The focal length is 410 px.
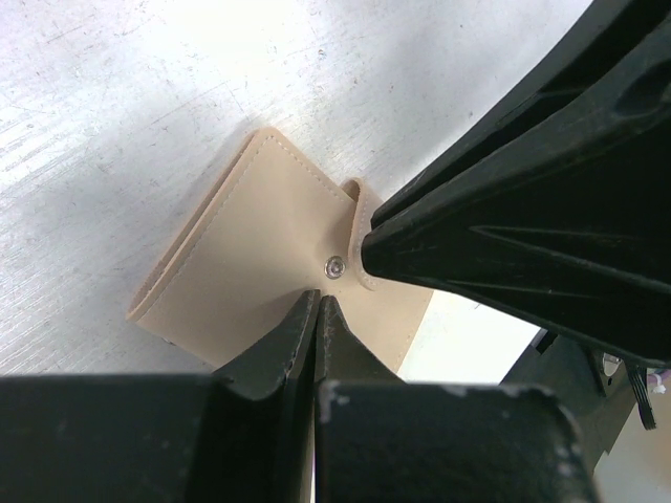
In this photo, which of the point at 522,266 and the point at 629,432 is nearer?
the point at 522,266

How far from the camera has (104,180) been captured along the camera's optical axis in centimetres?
12.4

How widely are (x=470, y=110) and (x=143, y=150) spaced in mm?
155

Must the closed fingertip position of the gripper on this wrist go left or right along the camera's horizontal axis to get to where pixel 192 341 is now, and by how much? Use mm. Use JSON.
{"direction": "left", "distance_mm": 40}

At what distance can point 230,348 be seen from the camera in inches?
5.44

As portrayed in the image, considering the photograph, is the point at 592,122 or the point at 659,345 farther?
the point at 659,345

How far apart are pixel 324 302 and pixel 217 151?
0.207 feet

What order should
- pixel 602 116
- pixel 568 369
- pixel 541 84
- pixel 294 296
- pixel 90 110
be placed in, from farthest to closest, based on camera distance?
pixel 568 369, pixel 294 296, pixel 90 110, pixel 541 84, pixel 602 116

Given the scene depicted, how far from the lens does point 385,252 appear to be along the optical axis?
0.377 feet

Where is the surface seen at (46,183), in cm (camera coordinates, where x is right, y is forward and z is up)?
(-8.2, 11.6, 2.1)

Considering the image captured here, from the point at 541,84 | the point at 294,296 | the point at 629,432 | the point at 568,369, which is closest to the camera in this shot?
the point at 541,84

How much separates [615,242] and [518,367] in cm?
19.5

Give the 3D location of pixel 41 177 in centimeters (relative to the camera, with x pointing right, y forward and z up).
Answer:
(-8.2, 11.5, 2.2)

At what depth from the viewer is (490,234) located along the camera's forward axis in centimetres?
9.8

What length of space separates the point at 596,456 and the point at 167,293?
0.358 meters

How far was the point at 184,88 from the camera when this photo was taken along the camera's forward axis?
13.3 cm

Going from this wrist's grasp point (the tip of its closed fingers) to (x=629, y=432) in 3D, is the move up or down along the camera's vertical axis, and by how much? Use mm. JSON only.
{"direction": "down", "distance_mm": 138}

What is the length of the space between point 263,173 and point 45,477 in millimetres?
116

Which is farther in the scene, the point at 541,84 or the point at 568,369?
the point at 568,369

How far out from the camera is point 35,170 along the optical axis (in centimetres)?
11.4

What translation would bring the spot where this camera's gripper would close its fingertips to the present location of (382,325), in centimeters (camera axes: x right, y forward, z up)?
(2.5, 2.0, -1.1)

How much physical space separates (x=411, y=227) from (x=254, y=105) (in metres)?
0.078

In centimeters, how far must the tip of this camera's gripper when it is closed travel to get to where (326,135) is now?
6.6

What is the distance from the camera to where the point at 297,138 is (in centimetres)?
15.7

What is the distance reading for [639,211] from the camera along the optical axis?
8.1 cm

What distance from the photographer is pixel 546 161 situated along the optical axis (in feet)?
0.250

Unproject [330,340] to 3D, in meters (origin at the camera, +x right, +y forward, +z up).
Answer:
(-0.001, 0.098, -0.020)
